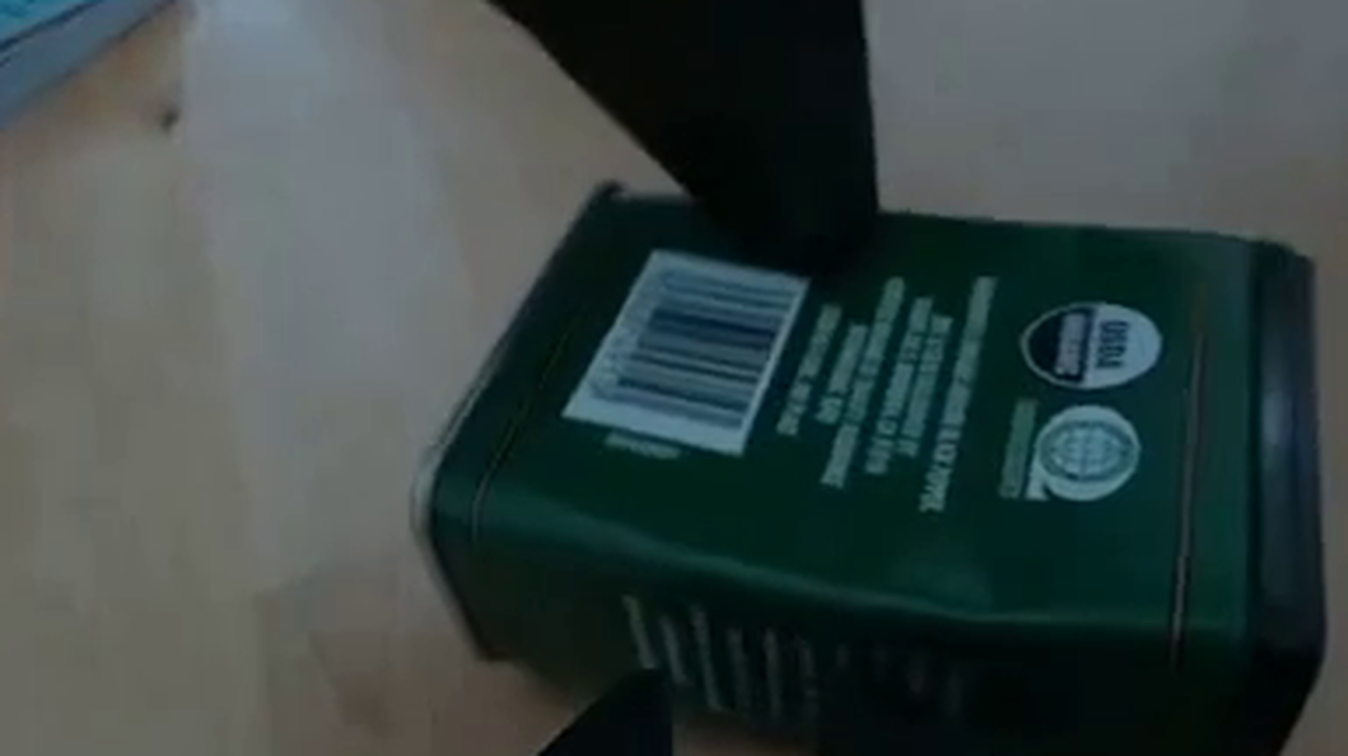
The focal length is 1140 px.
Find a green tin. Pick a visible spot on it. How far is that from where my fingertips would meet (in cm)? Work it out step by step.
Where the fingertips would meet: at (750, 713), depth ≈ 10.9 cm
Green tin: at (922, 474), depth ≈ 10.7 cm
Forward = object depth - fingertip depth = 10.7 - 10.9 = -0.2 cm
Right of the fingertips ≈ 1.6 cm
Down from the fingertips ≈ -2.3 cm
Straight-line distance = √(forward² + right² + down²) = √((-0.2)² + 1.6² + (-2.3)²) = 2.8 cm
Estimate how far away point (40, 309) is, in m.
0.207
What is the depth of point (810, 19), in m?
0.122
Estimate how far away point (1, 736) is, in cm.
14.9
